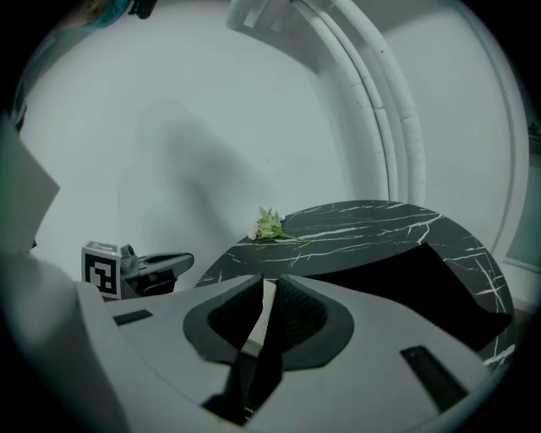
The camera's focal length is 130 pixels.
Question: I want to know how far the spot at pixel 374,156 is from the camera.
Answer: 474 mm

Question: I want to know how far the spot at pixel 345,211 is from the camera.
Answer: 455 mm

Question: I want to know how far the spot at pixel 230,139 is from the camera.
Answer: 484 mm

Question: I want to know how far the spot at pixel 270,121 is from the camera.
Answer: 536 mm

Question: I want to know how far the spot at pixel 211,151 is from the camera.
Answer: 463 mm

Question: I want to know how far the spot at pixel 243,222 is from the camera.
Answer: 562 mm

